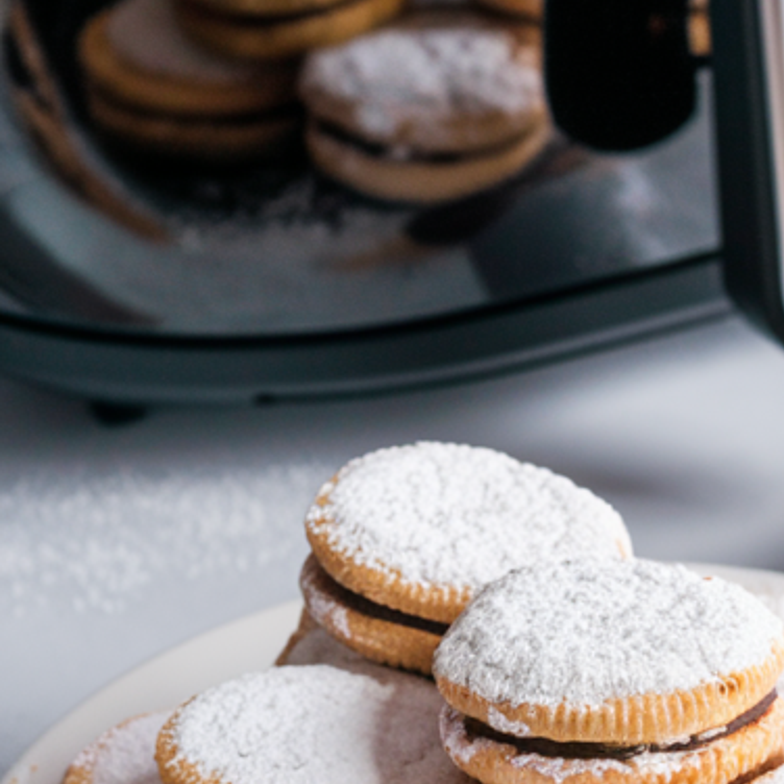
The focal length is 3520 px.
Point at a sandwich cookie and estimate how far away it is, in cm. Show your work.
Location: (611, 687)
Endpoints: (441, 687), (774, 687)
Apparent size = 774 - 441 = 333 px
Actual size ≈ 4.6 cm
Distance = focal length * actual size / apparent size = 3520 * 4.6 / 333 = 48.6 cm
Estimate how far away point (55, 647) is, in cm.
63.2
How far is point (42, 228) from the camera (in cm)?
61.2
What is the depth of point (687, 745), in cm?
49.2
